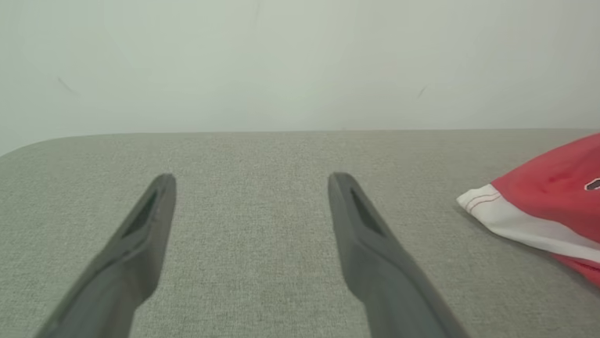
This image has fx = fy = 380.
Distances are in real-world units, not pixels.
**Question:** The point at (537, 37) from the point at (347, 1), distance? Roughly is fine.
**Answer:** about 12 inches

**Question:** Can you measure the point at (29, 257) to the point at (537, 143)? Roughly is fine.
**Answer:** about 21 inches

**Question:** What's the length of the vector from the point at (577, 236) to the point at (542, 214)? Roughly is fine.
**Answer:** about 1 inch

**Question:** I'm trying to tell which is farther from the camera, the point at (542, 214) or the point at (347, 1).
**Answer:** the point at (347, 1)

